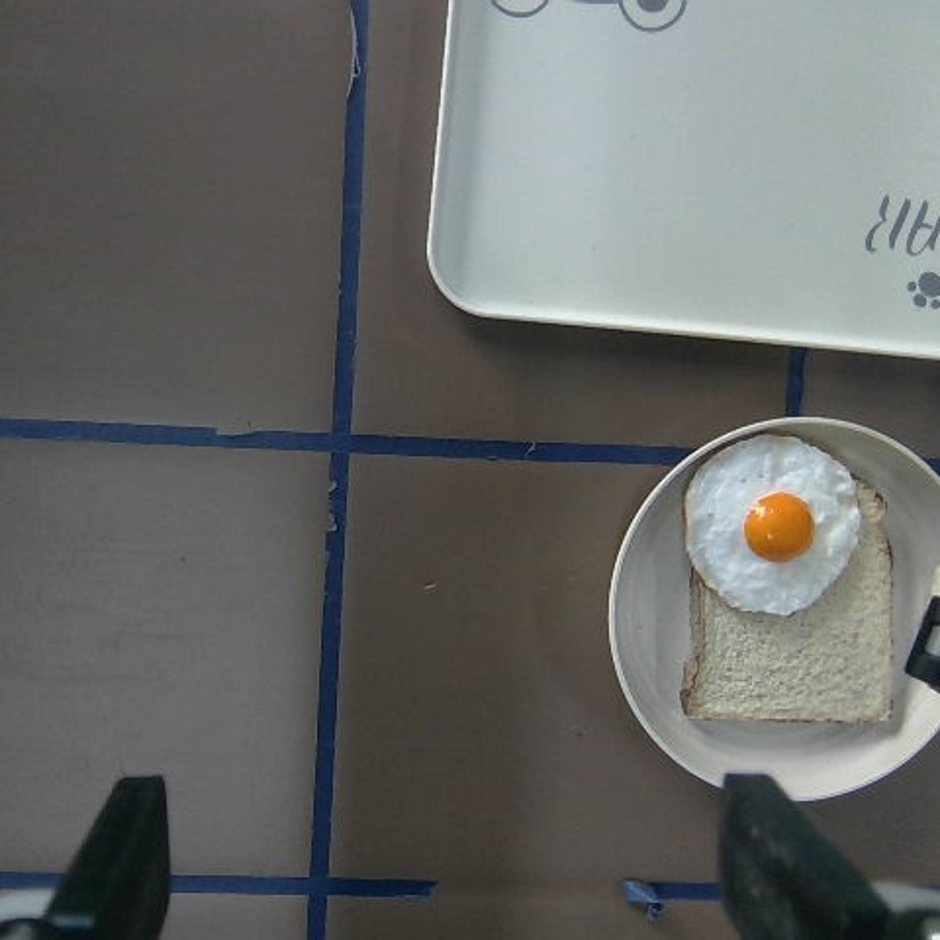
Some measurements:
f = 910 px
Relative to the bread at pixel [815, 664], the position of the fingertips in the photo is lower.
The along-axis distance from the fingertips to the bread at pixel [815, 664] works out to 305mm.
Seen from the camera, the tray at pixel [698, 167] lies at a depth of 471mm.
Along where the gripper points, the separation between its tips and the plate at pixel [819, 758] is 309mm.
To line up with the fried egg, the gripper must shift right.
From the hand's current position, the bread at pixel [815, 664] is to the right.
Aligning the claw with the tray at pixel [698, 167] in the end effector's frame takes 157mm to the right and 180mm up.
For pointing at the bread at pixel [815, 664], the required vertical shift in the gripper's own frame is down.
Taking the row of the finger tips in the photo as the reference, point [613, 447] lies above it.
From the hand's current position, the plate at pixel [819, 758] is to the right.
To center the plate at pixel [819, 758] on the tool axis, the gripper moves 225mm to the right and 129mm down.
